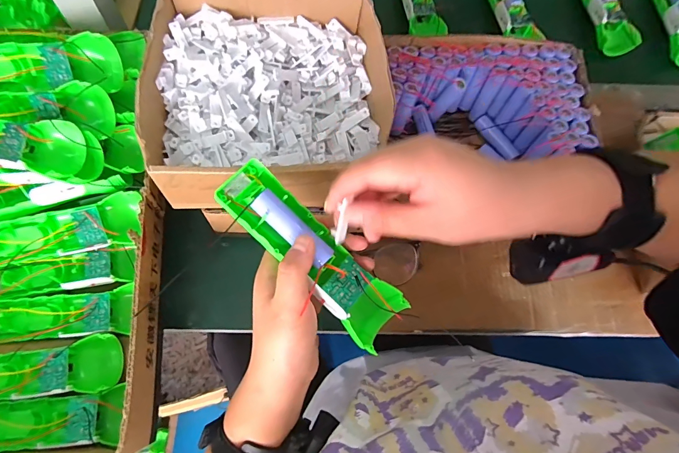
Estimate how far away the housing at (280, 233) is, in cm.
26.6
